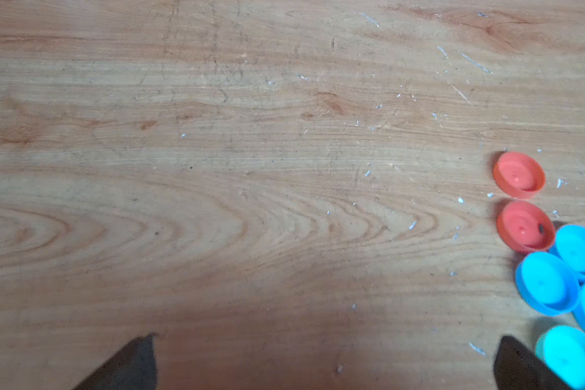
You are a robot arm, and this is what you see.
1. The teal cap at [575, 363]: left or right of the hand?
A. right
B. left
A
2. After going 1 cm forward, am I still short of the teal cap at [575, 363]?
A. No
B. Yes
B
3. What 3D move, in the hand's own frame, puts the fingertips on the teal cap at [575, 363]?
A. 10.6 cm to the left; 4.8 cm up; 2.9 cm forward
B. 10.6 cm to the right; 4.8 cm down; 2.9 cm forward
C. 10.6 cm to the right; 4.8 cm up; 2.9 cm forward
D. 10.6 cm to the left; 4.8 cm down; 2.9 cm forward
B
